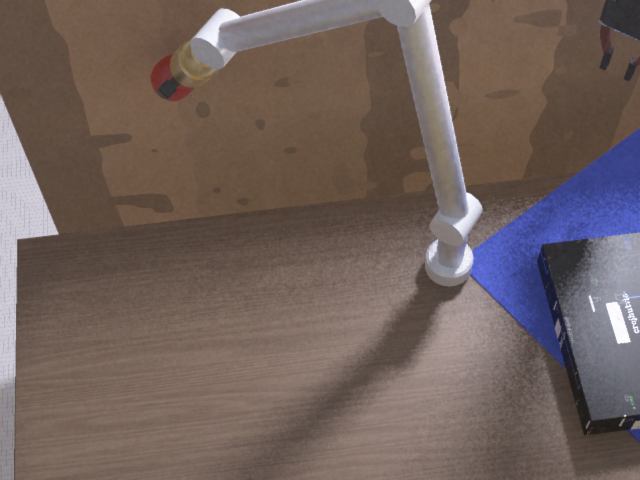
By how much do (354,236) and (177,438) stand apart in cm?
43.0

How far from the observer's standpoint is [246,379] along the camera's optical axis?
5.402 ft

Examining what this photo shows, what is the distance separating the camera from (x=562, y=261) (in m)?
1.676

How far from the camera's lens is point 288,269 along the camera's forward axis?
174.4cm

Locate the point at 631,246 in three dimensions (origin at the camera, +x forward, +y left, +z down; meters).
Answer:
(1.688, -0.476, 0.010)

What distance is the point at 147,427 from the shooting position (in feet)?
5.280

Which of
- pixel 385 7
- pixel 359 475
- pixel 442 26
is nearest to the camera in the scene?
pixel 385 7

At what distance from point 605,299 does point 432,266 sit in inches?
10.33

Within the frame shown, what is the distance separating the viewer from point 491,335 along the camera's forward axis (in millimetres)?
1678

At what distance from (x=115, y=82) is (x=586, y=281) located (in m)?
0.834

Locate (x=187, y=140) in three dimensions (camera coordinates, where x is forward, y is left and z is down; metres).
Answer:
(2.010, 0.241, -0.181)

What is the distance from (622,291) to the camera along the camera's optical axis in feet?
5.404

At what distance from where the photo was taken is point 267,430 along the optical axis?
5.263 feet

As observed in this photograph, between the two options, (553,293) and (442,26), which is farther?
(442,26)

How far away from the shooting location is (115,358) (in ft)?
5.473

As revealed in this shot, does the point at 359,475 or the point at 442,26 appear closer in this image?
the point at 359,475

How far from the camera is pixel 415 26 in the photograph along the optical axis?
131.0 cm

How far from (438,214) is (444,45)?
0.410m

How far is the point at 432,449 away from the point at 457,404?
8.0 cm

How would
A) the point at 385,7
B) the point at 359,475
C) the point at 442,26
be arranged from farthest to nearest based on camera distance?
the point at 442,26 > the point at 359,475 > the point at 385,7

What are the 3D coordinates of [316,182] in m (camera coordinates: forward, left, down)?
(2.179, 0.007, -0.114)

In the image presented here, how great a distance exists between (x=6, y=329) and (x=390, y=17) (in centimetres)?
173.7

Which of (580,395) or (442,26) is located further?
(442,26)
